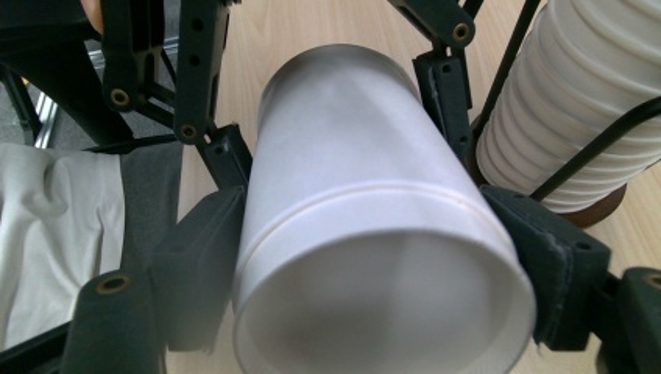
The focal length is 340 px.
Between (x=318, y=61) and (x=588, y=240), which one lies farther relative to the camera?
(x=318, y=61)

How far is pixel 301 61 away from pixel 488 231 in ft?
0.257

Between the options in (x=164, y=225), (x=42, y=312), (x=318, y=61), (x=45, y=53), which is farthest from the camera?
(x=45, y=53)

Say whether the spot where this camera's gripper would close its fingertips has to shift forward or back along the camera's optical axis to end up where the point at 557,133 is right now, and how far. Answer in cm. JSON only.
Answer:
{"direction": "forward", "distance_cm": 5.3}

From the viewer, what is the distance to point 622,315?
0.196ft

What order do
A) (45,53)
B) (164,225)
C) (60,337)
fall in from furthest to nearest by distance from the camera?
1. (45,53)
2. (164,225)
3. (60,337)

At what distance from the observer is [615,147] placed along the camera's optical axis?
0.502 feet

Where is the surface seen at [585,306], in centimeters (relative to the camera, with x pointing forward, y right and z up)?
(6.8, 5.1, -2.4)

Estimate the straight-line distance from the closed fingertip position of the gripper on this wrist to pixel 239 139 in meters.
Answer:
0.049

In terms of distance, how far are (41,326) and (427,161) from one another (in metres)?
0.329

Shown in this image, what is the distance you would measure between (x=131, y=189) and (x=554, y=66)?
14.05 inches

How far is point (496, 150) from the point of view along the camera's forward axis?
0.213 metres

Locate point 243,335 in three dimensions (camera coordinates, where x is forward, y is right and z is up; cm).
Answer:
(6.7, -1.7, -3.0)

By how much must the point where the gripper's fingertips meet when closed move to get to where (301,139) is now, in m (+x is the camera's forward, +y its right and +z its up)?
(-0.035, -0.015, 0.017)

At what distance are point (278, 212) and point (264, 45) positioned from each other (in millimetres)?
311

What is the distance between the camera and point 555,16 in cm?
14.5

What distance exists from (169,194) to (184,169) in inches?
3.13

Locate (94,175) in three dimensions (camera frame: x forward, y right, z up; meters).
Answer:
(0.340, -0.238, 0.011)

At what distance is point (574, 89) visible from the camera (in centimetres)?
14.6

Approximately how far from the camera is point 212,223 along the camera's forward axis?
76 mm

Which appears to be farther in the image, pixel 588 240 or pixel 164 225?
pixel 164 225

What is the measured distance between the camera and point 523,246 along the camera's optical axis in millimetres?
74

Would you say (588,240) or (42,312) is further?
(42,312)

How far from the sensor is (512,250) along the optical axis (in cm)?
6.7

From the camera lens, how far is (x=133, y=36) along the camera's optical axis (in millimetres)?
100

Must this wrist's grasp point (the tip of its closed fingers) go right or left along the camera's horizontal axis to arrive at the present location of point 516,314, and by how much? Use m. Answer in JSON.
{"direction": "right", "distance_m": 0.030}

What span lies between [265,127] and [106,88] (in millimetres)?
53
